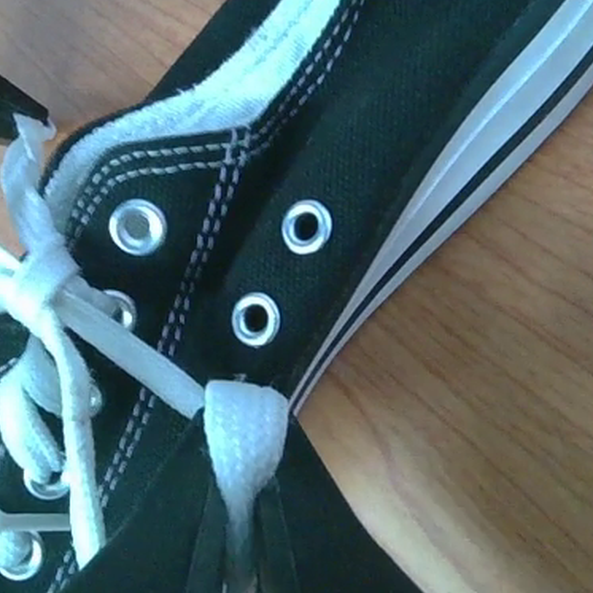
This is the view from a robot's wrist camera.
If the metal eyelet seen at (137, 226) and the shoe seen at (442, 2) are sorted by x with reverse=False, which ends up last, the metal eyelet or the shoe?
The shoe

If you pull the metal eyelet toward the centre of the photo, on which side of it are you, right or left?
Right

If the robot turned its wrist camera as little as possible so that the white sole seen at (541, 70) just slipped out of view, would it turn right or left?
Left

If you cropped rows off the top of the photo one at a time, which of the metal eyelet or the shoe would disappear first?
The shoe

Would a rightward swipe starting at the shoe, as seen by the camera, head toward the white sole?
Yes

